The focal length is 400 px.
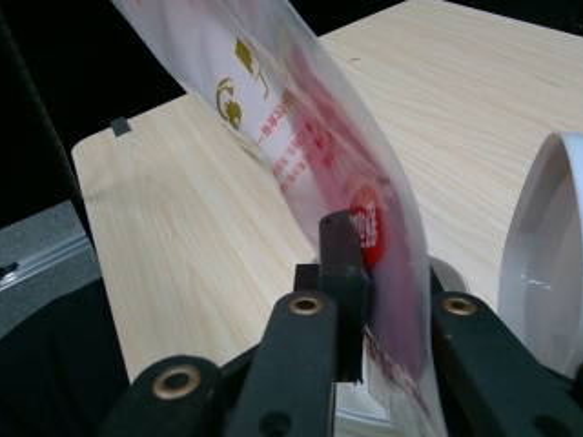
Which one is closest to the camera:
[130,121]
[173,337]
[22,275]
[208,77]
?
[208,77]

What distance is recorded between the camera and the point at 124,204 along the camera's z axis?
417 millimetres

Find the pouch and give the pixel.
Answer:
(303, 110)

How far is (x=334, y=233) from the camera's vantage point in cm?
9.9

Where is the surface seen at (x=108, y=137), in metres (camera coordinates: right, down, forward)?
(-0.233, -0.104, 0.526)

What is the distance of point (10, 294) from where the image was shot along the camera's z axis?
122.2 centimetres

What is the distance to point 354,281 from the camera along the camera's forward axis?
0.08 metres

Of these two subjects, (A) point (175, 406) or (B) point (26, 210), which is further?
(B) point (26, 210)

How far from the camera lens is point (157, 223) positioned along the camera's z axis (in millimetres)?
386

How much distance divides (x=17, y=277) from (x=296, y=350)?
4.772ft

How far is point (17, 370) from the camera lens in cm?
37.6

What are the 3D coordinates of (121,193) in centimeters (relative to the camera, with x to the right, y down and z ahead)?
(-17.8, -2.6, 43.2)

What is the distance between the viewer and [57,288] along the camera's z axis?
1.19m

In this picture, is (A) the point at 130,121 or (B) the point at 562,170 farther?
(A) the point at 130,121

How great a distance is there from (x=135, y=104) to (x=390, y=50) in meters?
0.86

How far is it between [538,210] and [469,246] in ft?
0.55

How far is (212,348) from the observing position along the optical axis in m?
0.28

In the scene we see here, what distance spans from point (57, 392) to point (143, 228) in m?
0.16
